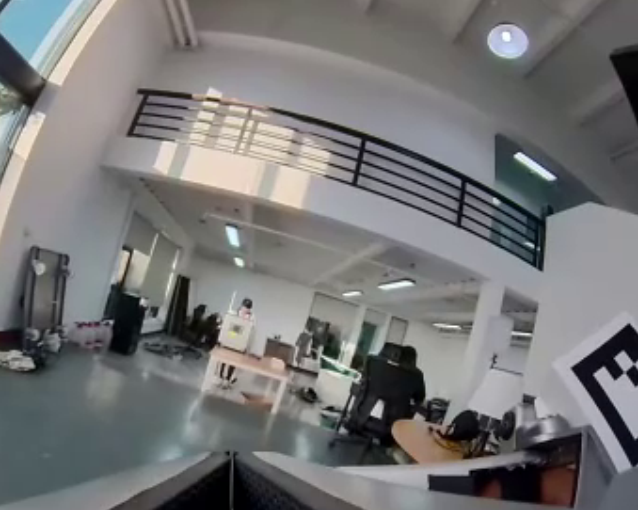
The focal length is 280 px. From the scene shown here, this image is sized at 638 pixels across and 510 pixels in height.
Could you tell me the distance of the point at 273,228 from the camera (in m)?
5.111

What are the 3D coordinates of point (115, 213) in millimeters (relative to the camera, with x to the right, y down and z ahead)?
(-3067, -781, 3729)

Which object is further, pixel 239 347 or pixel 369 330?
pixel 369 330

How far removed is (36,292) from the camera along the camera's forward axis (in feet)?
6.766

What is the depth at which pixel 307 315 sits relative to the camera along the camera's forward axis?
6230 millimetres

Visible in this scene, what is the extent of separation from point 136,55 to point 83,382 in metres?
4.320

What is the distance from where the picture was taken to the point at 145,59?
344.2 centimetres

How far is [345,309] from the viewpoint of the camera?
6.429 m

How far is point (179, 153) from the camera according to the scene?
131.10 inches

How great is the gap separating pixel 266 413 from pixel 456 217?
3.588 metres

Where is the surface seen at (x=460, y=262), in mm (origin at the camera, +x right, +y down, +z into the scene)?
(1785, 52, 3686)

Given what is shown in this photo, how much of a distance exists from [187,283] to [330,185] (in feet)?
13.358

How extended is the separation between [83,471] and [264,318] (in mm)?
5179

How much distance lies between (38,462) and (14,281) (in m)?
2.216

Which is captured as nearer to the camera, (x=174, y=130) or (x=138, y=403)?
(x=138, y=403)

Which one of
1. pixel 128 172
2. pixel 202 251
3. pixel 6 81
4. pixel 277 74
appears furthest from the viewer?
pixel 202 251

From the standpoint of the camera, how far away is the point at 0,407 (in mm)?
863

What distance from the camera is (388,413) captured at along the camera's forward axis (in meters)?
2.346

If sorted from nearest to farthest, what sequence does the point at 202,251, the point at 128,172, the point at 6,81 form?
1. the point at 6,81
2. the point at 128,172
3. the point at 202,251

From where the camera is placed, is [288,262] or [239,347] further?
[288,262]

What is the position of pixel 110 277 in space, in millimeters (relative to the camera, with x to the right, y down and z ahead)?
(-3380, 259, 3854)

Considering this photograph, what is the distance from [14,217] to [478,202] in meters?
5.694

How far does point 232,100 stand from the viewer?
374.2 centimetres
